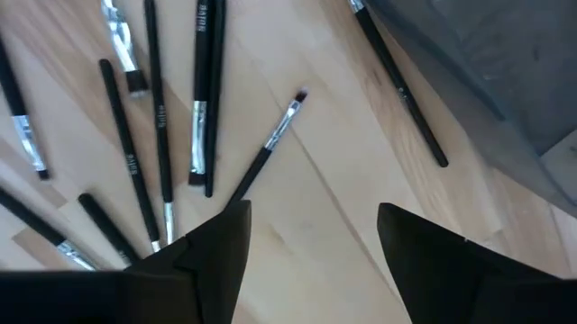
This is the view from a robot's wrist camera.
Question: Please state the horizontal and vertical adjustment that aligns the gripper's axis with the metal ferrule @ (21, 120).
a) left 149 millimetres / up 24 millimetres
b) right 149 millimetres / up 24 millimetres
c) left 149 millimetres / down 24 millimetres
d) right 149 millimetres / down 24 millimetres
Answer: a

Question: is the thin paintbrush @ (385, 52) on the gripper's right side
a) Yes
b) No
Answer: a

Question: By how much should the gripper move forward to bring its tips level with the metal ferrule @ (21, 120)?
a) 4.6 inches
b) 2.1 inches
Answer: b

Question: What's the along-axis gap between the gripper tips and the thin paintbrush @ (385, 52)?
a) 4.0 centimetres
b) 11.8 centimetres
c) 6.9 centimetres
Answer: c

